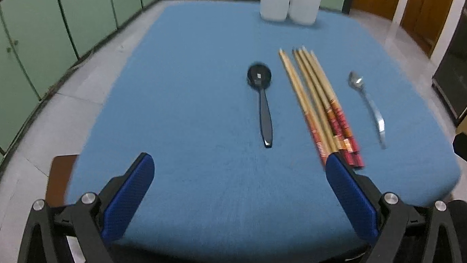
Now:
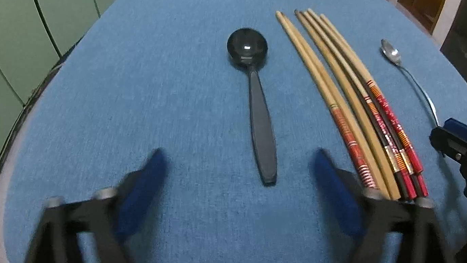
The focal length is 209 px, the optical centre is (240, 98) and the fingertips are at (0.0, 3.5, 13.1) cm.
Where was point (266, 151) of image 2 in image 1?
[267, 130]
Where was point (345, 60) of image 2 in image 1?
[319, 86]
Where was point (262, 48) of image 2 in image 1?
[268, 76]
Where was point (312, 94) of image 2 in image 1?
[295, 105]
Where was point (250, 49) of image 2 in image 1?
[261, 77]
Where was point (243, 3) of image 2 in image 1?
[254, 39]
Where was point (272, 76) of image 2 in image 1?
[273, 93]
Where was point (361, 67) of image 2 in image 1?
[329, 91]
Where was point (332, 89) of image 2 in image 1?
[307, 103]
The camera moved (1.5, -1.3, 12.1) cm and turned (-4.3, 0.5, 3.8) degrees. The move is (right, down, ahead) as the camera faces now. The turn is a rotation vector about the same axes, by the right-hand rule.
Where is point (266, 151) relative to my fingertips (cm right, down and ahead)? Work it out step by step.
Same point in image 1: (267, 130)
Lens distortion: small
With the camera's turn undone = (267, 130) rotated by (4.3, -0.5, -3.8) degrees = (266, 112)
Shift in y = 112 - 151 = -39 px
Pixels from centre = 112 - 98 = 14 px
Depth = (focal length · move down - pixels from centre · move ahead) / shift = (209 · (-1.3) - 14 · 12.1) / (-39) = (-271.7 - 169.4) / (-39) = -441.1 / (-39) = 11.3 cm
Right of the camera ≈ 1.5 cm
Down from the camera ≈ 3.0 cm
Offset = (right, down, depth) - fingertips = (1.5, 3.0, 11.3) - (0.0, 3.5, 13.1) = (1.5, -0.5, -1.8) cm
Would closing now pinch that exact spot? yes
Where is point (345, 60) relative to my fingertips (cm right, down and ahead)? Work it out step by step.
Same point in image 1: (319, 86)
Lens distortion: too large to triangulate
Depth by eye ≈ 18.7 cm
Right of the camera ≈ 10.5 cm
Down from the camera ≈ -3.7 cm
Offset = (right, down, depth) - fingertips = (10.5, -3.7, 18.7) - (0.0, 3.5, 13.1) = (10.5, -7.2, 5.6) cm
Would closing now pinch that exact spot? no
